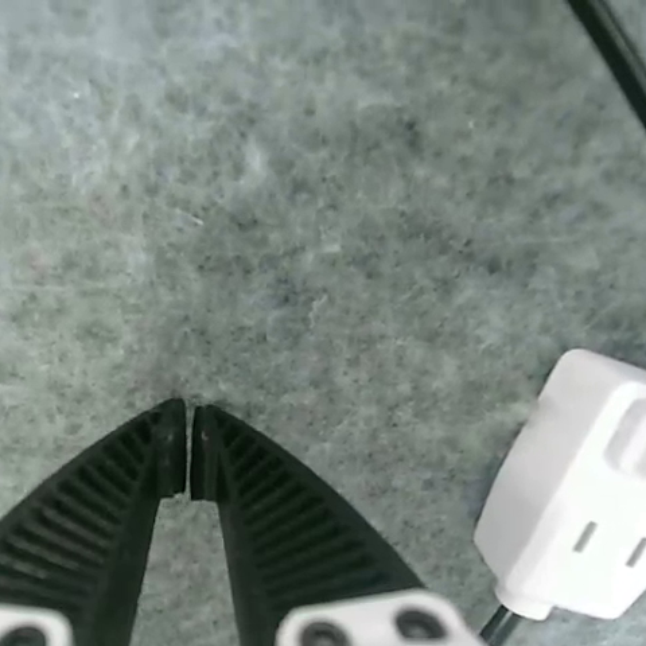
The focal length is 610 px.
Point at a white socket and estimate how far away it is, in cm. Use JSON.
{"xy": [580, 491], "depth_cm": 11.4}
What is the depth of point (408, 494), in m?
0.14
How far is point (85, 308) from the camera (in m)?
0.12
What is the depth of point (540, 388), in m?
0.13
